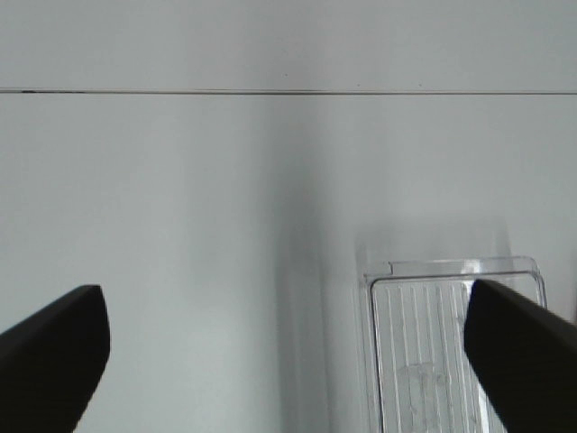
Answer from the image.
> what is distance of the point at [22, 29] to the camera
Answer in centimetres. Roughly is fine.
roughly 38 cm
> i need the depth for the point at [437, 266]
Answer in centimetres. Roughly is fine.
roughly 38 cm
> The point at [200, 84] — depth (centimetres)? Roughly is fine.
roughly 39 cm
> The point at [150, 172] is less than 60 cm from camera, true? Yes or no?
yes
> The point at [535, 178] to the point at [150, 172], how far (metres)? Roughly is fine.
roughly 0.34 m
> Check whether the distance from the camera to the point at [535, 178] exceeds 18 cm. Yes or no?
yes
